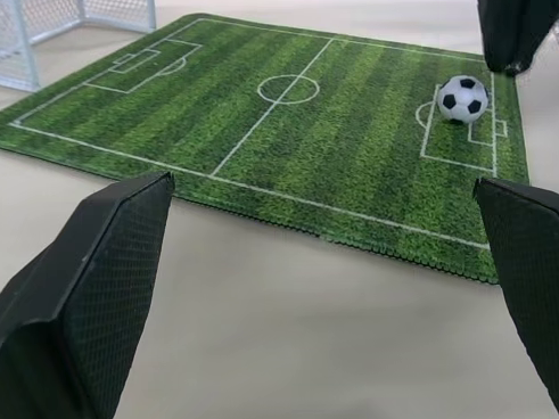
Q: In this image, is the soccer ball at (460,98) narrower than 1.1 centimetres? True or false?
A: False
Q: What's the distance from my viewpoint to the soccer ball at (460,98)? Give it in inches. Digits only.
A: 8
